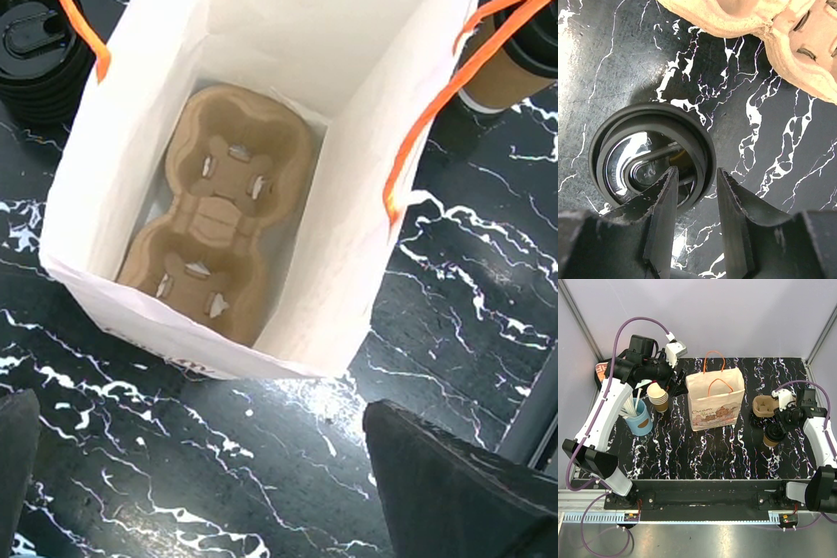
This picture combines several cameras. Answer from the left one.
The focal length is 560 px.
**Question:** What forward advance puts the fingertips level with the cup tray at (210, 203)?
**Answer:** 10.7 in.

